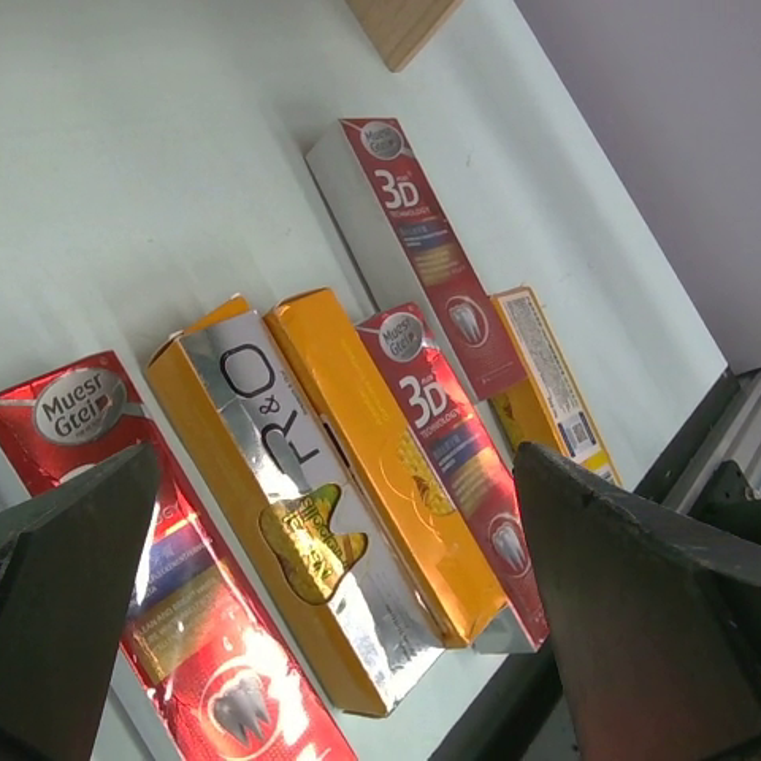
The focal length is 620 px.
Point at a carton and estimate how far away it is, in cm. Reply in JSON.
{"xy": [300, 519], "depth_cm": 27.3}
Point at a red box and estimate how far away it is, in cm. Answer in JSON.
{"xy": [435, 403], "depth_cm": 35.0}
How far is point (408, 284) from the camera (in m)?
0.38
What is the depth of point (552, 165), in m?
0.61
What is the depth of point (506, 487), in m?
0.36
